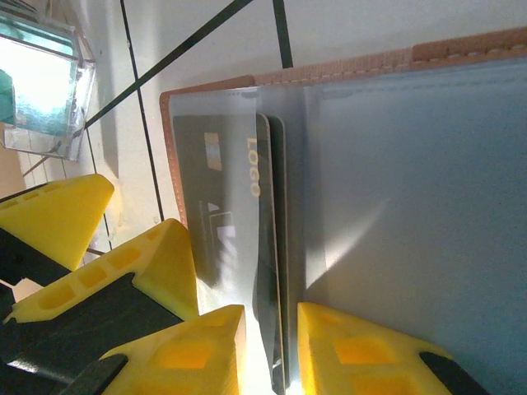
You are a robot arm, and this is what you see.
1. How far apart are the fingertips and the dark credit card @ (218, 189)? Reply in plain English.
The gap between the jaw tips and the dark credit card @ (218, 189) is about 2 in.
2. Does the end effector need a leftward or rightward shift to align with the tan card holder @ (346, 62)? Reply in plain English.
Horizontally, the tan card holder @ (346, 62) is offset from the gripper to the right.
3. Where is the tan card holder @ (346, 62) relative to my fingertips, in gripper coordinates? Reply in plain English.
The hand-frame displacement from the fingertips to the tan card holder @ (346, 62) is 1 in to the right, 3 in up and 1 in forward.
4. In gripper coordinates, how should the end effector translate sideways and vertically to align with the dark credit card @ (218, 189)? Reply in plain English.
The sideways and vertical offset from the gripper's axis to the dark credit card @ (218, 189) is 1 in to the left and 1 in up.
